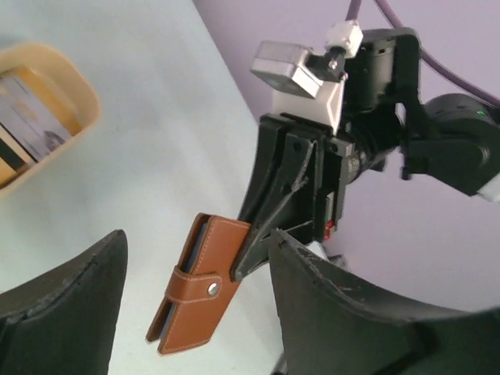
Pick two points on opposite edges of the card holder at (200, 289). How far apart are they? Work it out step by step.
Physical span ≈ 10.4 cm
Opposite edges: (175, 352), (230, 219)
Span in the image = √((230 − 175)² + (352 − 219)²) = 144 px
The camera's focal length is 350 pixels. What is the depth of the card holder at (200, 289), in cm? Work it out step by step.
Distance from the camera = focal length × physical span ÷ span in the image = 350 × 10.4 ÷ 144 = 25.3 cm
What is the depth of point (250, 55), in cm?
76.4
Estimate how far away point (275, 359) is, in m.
0.509
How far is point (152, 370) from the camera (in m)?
0.361
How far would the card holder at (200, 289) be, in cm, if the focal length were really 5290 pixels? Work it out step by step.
Distance from the camera = focal length × physical span ÷ span in the image = 5290 × 10.4 ÷ 144 = 382.1 cm
